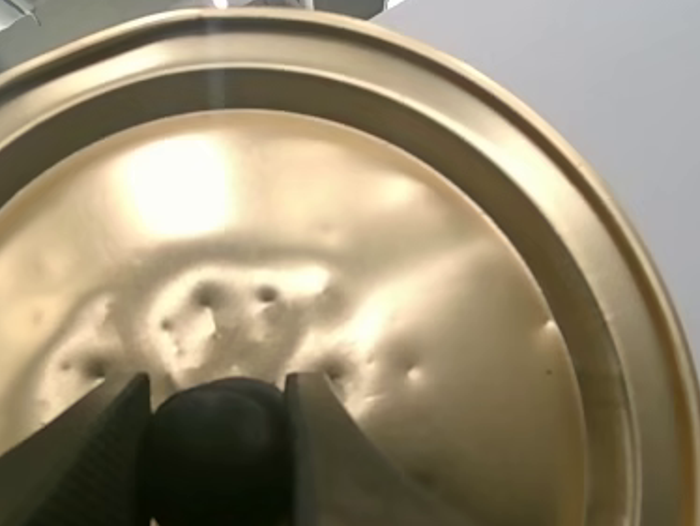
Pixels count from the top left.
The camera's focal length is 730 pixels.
> Distance of the spot at pixel (599, 25) from the lens? Report lengths in metres.
0.534 m
> Between the spot at pixel (586, 0) and the spot at pixel (229, 453), what's closest to the camera?
the spot at pixel (229, 453)
> From the camera's point of view, is the spot at pixel (693, 270) or the spot at pixel (163, 485) farther away?
the spot at pixel (693, 270)
> From this vantage point, how far off is the spot at pixel (622, 60)? Report lengths in metres.
0.521 m
> I want to know how far the spot at pixel (667, 178) is from the camera. Report lengths in metres.
0.485 m
> Between the spot at pixel (667, 178) and the spot at pixel (693, 270), what's the distance? Report lengths in metres.
0.064 m
